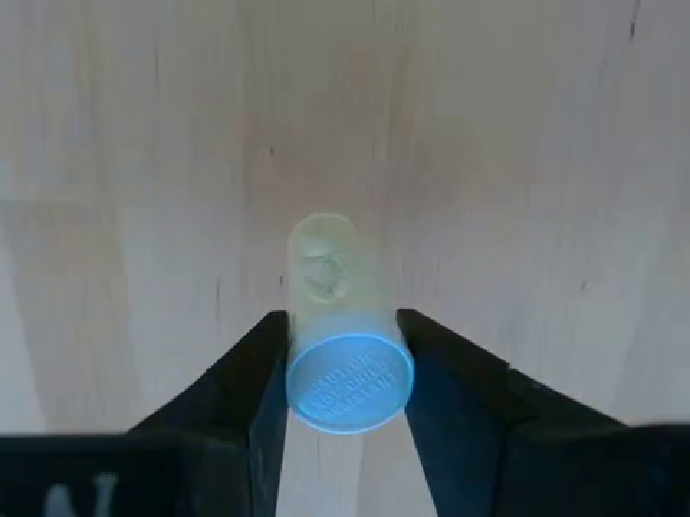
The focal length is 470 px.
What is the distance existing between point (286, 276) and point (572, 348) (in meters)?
0.108

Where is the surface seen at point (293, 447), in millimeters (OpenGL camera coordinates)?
(-22, -81, -198)

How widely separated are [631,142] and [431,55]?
2.67 inches

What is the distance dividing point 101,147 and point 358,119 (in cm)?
9.0

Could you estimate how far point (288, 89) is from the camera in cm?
14.7

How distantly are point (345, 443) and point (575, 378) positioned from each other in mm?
93

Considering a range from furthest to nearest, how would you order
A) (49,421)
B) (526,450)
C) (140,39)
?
(49,421), (140,39), (526,450)

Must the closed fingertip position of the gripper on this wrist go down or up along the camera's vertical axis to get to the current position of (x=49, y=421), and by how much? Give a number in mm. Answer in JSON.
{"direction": "down", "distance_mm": 57}

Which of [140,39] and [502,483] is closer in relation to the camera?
[502,483]

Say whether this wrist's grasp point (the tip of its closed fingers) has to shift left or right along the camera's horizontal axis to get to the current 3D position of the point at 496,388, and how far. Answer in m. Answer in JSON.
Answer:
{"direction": "right", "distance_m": 0.022}

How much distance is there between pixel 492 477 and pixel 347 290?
4.7 cm

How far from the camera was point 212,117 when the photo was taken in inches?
5.93

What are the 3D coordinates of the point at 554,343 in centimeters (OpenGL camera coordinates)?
(7.6, -3.1, -17.6)

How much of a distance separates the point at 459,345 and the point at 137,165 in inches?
5.01

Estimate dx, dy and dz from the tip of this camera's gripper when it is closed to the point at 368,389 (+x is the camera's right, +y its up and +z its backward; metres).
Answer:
(0.004, -0.008, 0.019)

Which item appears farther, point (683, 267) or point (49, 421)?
point (49, 421)

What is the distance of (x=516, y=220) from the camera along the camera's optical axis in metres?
0.160

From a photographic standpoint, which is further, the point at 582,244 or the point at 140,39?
the point at 582,244

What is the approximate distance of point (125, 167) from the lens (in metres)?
0.157

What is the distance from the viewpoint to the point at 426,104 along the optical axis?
0.485ft

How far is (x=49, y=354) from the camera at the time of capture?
0.612 feet

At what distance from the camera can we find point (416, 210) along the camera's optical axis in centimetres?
16.0

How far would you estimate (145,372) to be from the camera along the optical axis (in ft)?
0.616

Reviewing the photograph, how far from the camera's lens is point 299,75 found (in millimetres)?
145

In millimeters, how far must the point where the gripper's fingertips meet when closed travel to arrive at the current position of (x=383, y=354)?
22

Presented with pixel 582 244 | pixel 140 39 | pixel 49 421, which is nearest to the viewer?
pixel 140 39

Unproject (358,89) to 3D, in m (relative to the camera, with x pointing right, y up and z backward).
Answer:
(0.004, 0.053, -0.147)
